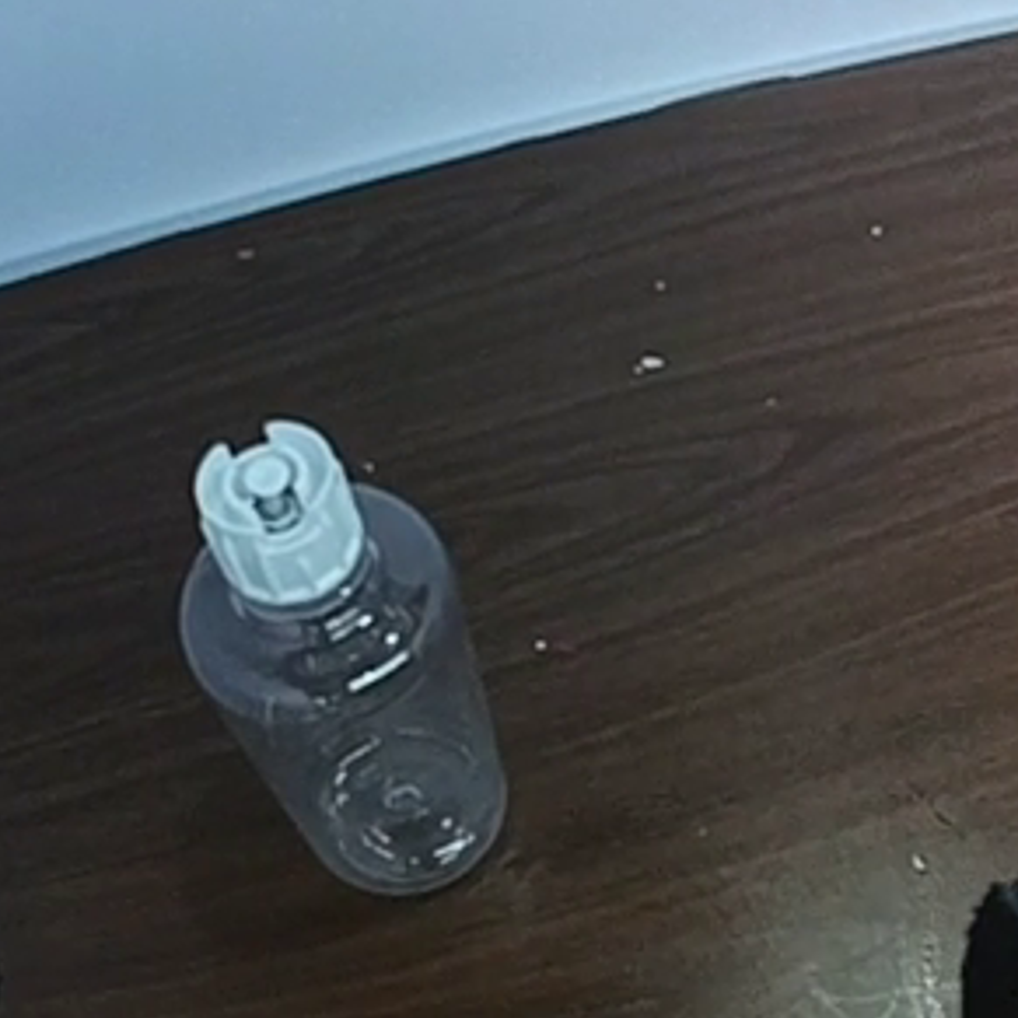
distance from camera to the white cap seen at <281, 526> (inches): 9
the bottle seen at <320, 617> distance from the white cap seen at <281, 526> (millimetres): 25
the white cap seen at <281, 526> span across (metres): 0.03
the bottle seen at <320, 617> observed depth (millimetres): 251
